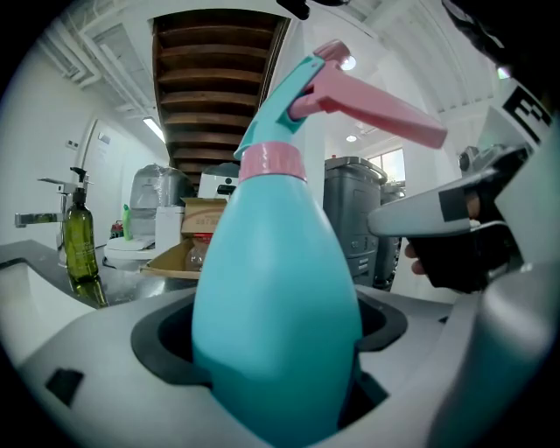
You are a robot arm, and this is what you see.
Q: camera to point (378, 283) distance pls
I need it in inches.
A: 38.9 in
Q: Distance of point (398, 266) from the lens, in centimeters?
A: 72.0 cm
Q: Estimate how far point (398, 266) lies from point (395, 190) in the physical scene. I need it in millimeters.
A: 699 mm
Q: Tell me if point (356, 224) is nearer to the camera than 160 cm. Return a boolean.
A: True
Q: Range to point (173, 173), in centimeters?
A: 103.2 cm
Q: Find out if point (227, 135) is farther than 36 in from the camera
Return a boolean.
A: True
